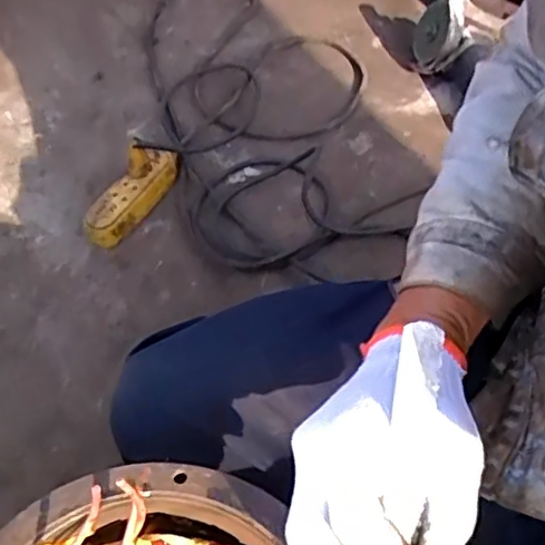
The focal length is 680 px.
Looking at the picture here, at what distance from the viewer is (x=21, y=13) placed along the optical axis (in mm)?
1271

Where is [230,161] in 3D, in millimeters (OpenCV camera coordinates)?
(-65, -159, 1023)

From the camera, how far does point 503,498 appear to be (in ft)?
1.363

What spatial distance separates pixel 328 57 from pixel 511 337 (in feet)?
2.643

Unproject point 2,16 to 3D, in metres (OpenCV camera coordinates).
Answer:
(-0.497, -0.464, 1.273)

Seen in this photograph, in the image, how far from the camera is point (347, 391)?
1.261ft

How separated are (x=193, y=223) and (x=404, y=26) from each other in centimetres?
54.8

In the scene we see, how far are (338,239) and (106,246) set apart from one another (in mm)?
310

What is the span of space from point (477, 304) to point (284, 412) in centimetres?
17.0

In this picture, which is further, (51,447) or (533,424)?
(51,447)

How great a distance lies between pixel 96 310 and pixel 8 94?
473mm

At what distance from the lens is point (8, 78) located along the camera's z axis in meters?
1.144

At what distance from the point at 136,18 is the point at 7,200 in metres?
0.470

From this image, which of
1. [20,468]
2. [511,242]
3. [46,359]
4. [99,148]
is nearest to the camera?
[511,242]

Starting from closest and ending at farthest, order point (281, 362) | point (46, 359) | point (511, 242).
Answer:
point (511, 242)
point (281, 362)
point (46, 359)

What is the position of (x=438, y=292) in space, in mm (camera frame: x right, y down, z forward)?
(97, 14, 414)

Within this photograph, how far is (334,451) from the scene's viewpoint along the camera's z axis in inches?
13.49

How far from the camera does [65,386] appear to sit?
31.32 inches

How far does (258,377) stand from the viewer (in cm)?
52.1

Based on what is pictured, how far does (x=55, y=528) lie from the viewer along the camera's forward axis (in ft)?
1.295

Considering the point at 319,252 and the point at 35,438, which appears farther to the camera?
the point at 319,252

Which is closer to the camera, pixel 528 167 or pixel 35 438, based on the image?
pixel 528 167

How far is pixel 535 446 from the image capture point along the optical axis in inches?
16.64
